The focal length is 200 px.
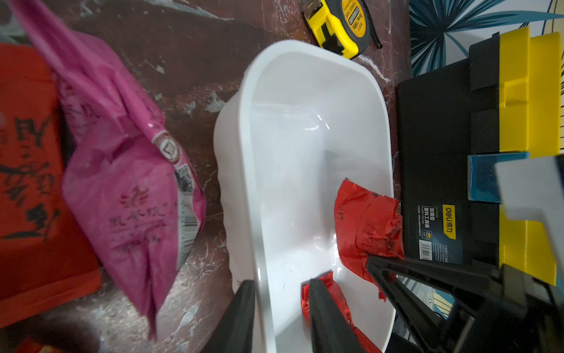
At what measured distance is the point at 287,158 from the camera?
0.625 feet

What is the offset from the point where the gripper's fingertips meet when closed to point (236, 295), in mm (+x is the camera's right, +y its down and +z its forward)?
(-18, -5, -15)

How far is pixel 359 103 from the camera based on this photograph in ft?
0.61

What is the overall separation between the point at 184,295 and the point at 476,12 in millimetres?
640

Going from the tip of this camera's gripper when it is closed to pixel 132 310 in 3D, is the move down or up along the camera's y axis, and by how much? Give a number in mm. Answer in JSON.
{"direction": "down", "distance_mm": 24}

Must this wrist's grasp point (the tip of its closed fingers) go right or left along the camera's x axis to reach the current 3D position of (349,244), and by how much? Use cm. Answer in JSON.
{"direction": "right", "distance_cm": 6.1}

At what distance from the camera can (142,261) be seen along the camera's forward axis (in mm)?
76

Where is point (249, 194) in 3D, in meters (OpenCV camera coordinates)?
(-0.015, 0.008, 0.093)

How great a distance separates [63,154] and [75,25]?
6.3cm

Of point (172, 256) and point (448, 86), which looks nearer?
point (172, 256)

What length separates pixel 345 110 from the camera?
0.20 m

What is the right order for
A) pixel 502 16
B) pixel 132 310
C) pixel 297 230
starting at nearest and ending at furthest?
pixel 132 310 → pixel 297 230 → pixel 502 16

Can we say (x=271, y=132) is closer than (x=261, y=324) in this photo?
No

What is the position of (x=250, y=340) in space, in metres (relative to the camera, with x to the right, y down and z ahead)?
(-0.013, 0.066, 0.085)

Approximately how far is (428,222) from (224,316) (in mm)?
401

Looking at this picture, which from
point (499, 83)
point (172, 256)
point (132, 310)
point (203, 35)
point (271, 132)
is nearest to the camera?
point (172, 256)

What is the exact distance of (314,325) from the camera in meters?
0.08

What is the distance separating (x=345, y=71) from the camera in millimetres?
152

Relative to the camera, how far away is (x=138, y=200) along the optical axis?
0.255 ft

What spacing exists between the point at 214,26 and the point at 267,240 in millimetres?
164

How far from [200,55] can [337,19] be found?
139 mm

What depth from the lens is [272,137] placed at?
7.04 inches

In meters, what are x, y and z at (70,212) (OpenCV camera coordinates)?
(-0.097, 0.016, 0.091)

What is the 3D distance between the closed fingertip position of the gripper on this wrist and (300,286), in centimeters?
12.2

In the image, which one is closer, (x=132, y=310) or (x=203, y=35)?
(x=132, y=310)

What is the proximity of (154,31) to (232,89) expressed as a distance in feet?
0.18

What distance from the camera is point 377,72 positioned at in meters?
0.32
